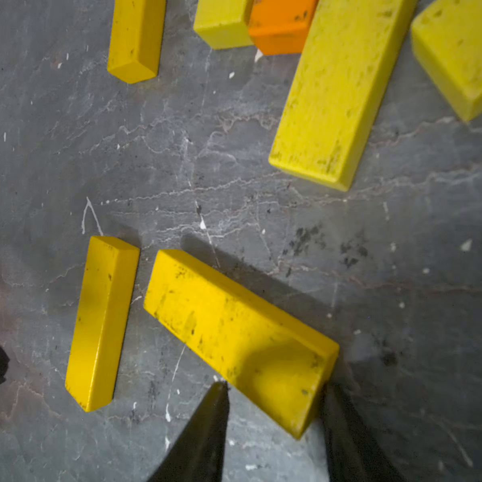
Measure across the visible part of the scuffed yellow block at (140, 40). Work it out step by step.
Actual size: about 2.9 cm
Opposite edges: (111, 37), (161, 43)
Size in pixels = sqrt((161 - 111)^2 + (43 - 37)^2) = 50 px
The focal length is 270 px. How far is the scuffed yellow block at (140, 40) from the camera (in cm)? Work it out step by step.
Distance = focal length * actual size / size in pixels = 270 * 2.9 / 50 = 15.7 cm
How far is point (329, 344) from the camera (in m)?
0.092
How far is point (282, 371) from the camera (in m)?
0.091
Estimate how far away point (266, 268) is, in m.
0.112
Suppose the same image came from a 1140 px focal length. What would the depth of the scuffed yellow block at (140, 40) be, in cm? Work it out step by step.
Distance = focal length * actual size / size in pixels = 1140 * 2.9 / 50 = 66.1 cm
